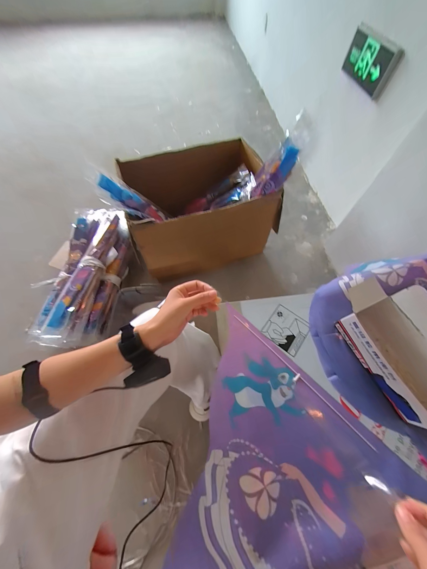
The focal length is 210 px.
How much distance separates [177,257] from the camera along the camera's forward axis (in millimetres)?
899

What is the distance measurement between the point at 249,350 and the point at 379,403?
27.4 cm

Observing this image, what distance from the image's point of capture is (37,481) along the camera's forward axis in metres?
0.306

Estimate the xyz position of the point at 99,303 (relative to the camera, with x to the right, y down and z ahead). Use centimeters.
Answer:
(-47.3, 7.8, 84.8)

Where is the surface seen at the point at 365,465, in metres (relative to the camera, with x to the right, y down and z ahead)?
(0.274, 0.327, 0.371)

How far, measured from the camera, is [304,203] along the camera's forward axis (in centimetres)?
131.7

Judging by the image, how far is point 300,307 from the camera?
0.510m

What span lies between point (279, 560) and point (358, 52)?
5.816ft

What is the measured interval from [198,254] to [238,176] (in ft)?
1.359

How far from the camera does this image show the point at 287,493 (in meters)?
0.356

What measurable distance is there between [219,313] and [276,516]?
0.364 metres

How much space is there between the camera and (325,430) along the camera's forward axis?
39.6 centimetres

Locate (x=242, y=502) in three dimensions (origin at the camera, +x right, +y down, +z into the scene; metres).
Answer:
(0.050, 0.372, 0.350)

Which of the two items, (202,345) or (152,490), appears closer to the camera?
(202,345)

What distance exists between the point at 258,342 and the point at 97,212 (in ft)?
3.611

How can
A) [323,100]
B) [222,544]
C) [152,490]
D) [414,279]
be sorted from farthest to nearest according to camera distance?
1. [323,100]
2. [152,490]
3. [414,279]
4. [222,544]

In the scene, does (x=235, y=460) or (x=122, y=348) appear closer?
(x=122, y=348)

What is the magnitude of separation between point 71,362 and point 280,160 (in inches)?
32.82

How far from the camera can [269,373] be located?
17.48 inches

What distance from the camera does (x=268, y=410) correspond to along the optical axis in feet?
1.346

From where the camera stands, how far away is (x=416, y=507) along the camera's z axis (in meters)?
0.239

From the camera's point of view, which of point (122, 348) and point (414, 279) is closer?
point (122, 348)

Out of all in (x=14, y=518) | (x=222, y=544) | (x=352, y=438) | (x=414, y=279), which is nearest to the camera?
(x=14, y=518)
